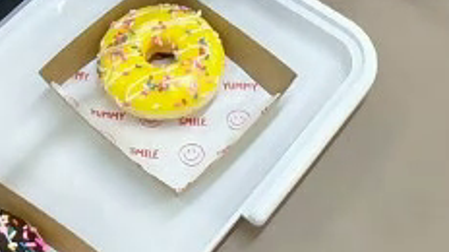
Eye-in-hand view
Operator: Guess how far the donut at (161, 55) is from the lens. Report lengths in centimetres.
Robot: ~51.7 centimetres.
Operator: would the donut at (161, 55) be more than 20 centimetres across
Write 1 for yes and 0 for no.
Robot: 0
